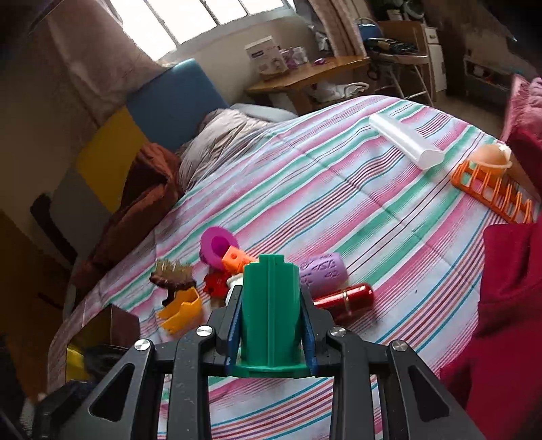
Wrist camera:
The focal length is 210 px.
**Question:** What distance separates the red tube at pixel (349,298) from the camera?
**Answer:** 15.0 centimetres

**Question:** What distance separates the green plastic cup at pixel (271,308) from the camera?
**Answer:** 9.0 centimetres

**Question:** What distance separates the yellow scoop at pixel (181,310) from the camera?
**Answer:** 21.7 centimetres

**Question:** What distance separates the magenta cup at pixel (217,249) from the camera?
**Answer:** 24.9 centimetres

**Question:** What distance separates the point at (425,152) from the camera?
**Answer:** 18.8 centimetres

**Question:** What distance separates the purple roller at pixel (322,272) from the camera?
**Answer:** 17.4 centimetres

**Question:** How much distance lies between the magenta cup at pixel (217,249) and the point at (402,177), point to point?
**Answer:** 25.6 centimetres

**Question:** What's the camera depth reading for the orange block at pixel (235,259)?
**Answer:** 21.3 centimetres

